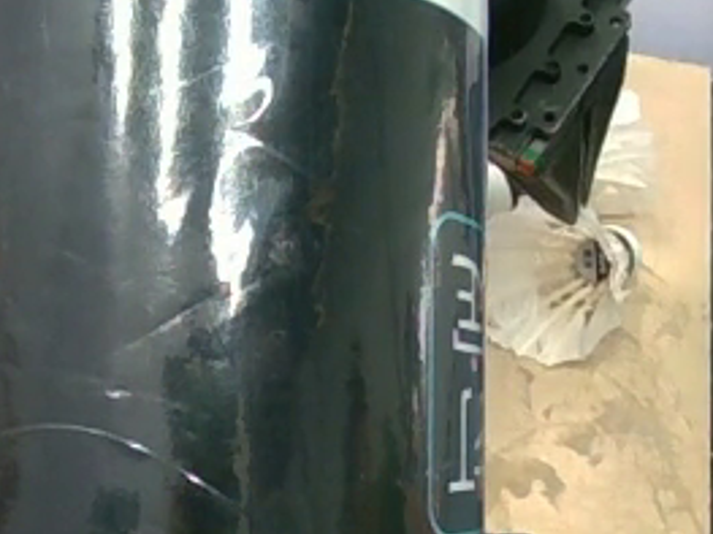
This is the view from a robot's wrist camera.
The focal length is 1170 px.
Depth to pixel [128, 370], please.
Roughly 10.7 cm.
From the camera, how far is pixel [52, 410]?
Roughly 10.8 cm.
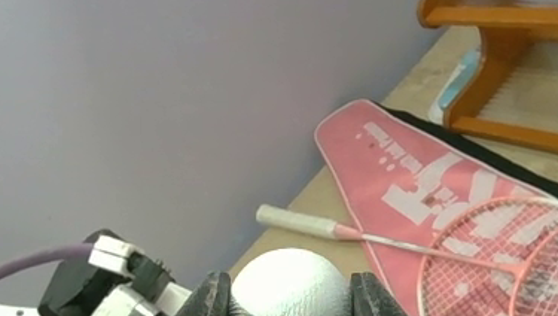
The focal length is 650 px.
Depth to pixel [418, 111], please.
Roughly 91.6 cm.
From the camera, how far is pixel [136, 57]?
Roughly 82.7 cm.
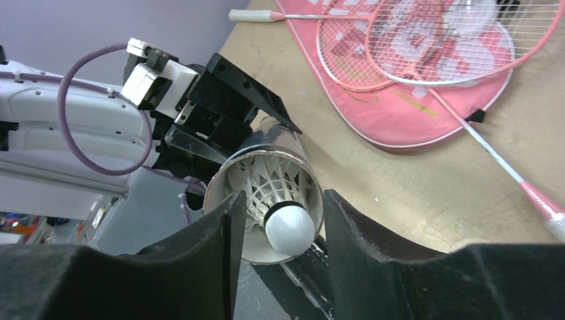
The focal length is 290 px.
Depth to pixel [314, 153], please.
Roughly 50.5 cm.
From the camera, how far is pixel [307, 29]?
Roughly 58.5 cm.
